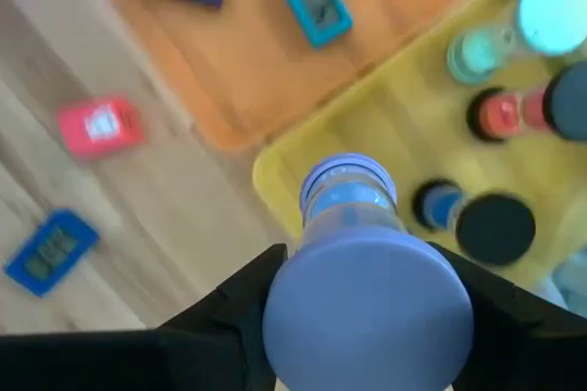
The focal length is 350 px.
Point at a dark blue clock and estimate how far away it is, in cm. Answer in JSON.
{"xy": [64, 238], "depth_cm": 26.9}
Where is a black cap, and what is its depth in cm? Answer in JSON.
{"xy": [586, 91], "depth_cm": 19.4}
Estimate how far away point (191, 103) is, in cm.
27.5
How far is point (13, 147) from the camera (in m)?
0.268
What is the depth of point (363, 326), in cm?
7.0
